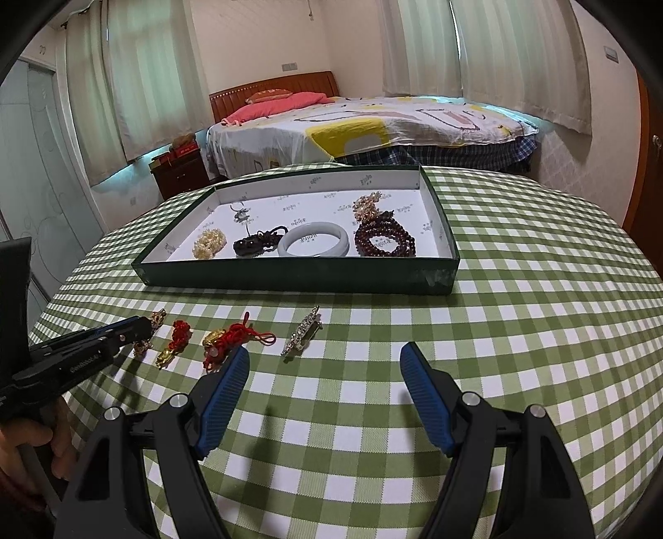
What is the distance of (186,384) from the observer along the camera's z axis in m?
0.156

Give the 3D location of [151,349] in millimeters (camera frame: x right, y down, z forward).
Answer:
(-154, 58, 185)

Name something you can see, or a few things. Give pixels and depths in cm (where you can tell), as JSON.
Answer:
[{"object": "bed", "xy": [373, 124], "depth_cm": 53.5}, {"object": "white bangle", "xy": [313, 244]}, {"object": "dark nightstand", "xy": [178, 173], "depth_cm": 175.1}, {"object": "brooch", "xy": [303, 336], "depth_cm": 16.5}]

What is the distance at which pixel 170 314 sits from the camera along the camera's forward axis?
21.6 centimetres

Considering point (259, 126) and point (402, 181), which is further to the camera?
point (259, 126)

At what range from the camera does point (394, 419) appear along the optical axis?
0.122 m

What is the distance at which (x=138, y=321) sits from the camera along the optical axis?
0.183 m

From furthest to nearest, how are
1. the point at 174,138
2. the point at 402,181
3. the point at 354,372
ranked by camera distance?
the point at 174,138
the point at 402,181
the point at 354,372

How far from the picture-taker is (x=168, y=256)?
29.5 centimetres

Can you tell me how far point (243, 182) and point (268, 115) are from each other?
1.813 m

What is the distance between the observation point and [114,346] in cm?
13.8

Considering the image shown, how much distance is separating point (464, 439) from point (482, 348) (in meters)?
0.106

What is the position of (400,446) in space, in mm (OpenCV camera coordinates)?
(41, 85, 109)

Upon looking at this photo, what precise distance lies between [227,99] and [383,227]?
2.535 m

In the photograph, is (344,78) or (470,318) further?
(344,78)

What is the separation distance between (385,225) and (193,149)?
7.129 feet

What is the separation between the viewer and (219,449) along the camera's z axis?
0.119 metres

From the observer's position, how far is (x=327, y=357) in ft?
0.526
